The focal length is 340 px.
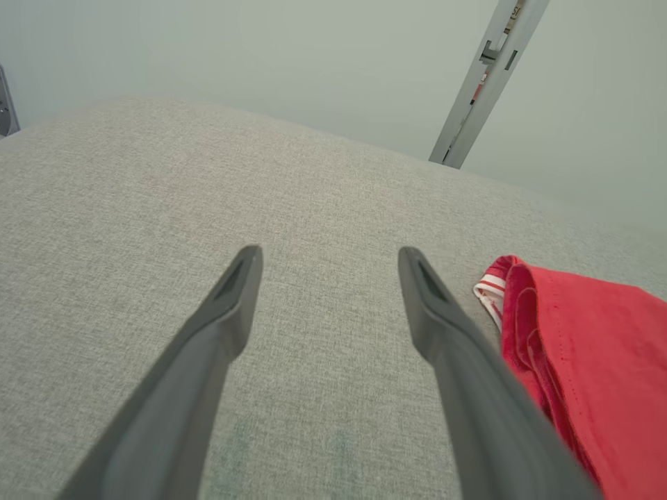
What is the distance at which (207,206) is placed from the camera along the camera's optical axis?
251 millimetres

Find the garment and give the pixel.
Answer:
(616, 361)

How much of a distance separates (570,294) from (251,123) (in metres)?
0.36

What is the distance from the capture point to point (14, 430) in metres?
0.13

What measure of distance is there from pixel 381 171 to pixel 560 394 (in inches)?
10.13

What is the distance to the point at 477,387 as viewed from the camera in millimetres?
66

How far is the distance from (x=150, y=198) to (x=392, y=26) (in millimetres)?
553

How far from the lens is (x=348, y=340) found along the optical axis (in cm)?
19.8

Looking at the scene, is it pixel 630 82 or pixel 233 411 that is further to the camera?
pixel 630 82

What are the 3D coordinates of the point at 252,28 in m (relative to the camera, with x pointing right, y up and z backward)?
(-0.148, 0.412, -0.595)

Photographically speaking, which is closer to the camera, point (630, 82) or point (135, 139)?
point (135, 139)

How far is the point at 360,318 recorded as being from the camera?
210 mm

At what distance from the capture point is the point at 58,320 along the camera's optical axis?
164mm

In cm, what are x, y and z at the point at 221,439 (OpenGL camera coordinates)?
(-4.9, -8.4, -14.9)

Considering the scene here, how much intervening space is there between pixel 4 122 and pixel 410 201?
95.4 cm

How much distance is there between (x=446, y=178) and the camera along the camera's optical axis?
0.40 m

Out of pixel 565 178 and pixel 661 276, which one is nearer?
pixel 661 276

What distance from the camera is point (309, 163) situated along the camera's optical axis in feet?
1.11
